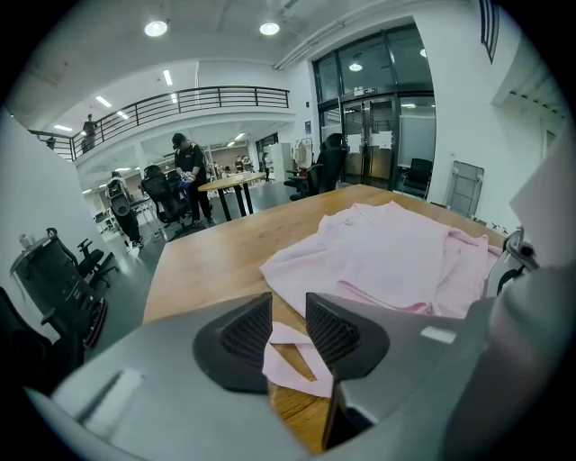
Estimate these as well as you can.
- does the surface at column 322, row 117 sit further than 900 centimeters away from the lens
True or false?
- False.
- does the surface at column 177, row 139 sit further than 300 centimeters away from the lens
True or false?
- False.
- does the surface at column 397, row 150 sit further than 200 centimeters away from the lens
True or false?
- True.
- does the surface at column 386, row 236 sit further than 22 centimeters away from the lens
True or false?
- True.
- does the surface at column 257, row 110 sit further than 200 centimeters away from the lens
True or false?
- True.
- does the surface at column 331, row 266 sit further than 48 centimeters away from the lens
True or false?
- False.
